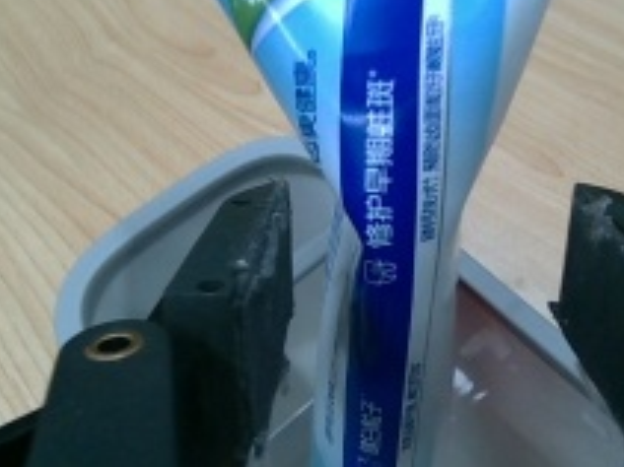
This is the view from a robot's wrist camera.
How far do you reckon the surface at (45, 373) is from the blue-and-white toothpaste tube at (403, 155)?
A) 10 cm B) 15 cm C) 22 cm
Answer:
C)
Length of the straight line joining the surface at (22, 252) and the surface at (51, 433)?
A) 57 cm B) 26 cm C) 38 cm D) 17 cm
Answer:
B)
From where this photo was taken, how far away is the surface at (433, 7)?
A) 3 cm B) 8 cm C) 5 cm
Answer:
B)
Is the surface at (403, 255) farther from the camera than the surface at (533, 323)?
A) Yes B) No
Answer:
B)
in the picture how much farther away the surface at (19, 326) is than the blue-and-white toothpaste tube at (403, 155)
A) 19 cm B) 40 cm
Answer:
A)
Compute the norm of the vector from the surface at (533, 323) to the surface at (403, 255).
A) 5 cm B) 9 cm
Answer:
A)
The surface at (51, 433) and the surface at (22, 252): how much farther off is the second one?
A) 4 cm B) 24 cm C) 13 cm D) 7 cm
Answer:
B)
